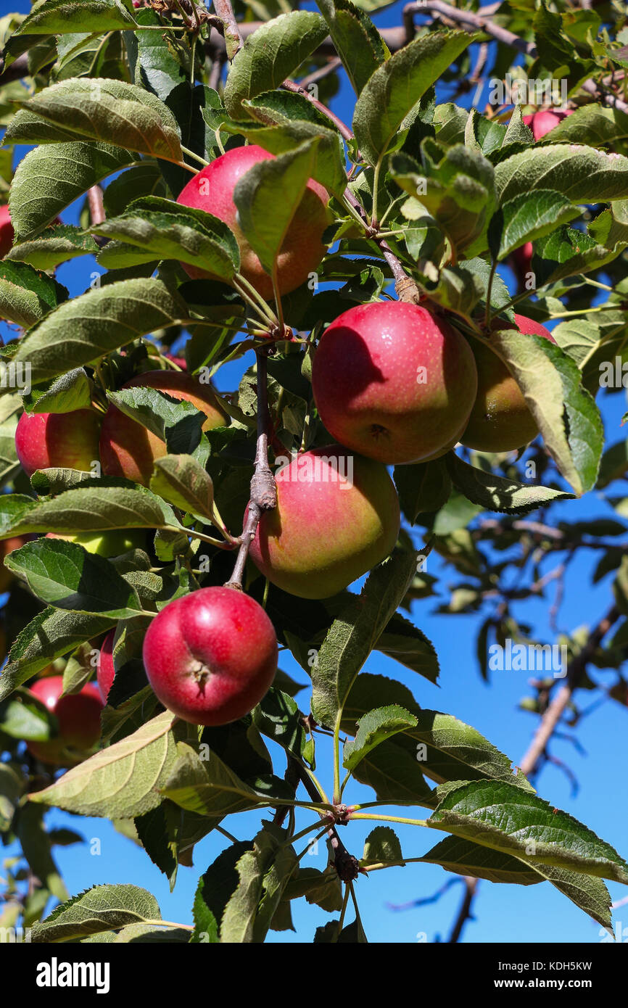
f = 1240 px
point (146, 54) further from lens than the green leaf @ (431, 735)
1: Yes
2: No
1
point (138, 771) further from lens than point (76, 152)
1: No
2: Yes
1
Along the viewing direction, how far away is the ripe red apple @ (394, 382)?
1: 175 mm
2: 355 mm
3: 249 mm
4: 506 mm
4
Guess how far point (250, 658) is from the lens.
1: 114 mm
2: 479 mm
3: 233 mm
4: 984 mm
2
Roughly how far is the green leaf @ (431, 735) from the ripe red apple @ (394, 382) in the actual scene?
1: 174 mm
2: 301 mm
1
